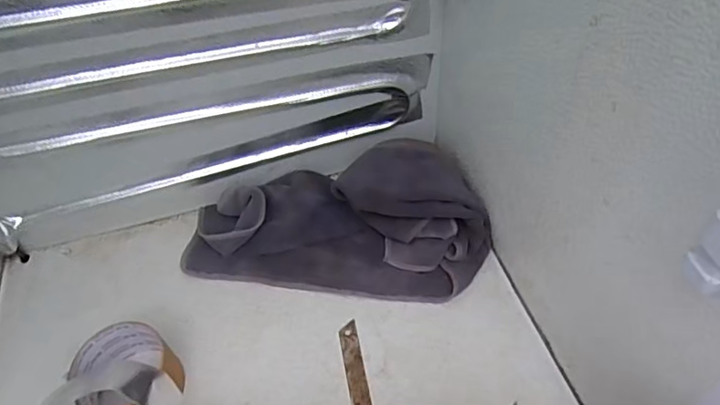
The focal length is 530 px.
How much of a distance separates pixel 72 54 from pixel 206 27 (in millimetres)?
114

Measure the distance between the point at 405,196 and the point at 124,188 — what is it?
30.7cm

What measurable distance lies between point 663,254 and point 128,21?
17.21 inches

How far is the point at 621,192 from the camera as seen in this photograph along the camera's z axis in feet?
1.112

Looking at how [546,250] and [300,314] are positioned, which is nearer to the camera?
[546,250]

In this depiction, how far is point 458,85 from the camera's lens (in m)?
0.557

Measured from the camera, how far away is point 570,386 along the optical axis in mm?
480

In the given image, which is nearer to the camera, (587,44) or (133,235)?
(587,44)

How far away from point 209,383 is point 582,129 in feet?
1.285

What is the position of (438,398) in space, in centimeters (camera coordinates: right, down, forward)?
(7.1, 17.9, 48.6)

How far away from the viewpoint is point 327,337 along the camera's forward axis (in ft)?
1.713

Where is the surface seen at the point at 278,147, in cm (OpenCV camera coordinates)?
(-9.2, -6.2, 60.2)

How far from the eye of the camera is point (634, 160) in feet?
1.049

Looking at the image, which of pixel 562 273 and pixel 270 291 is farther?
pixel 270 291

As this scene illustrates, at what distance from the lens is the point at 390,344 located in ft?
1.690

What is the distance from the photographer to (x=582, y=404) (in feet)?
1.539

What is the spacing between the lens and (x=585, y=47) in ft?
1.090

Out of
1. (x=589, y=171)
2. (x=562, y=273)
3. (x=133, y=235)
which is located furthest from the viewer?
(x=133, y=235)

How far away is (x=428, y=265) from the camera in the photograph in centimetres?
55.6

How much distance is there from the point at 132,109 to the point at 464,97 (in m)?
0.331

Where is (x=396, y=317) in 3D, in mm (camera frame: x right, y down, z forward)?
(36, 116, 533)

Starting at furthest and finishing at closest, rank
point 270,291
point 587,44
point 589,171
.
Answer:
point 270,291 → point 589,171 → point 587,44

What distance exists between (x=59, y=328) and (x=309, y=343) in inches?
10.23
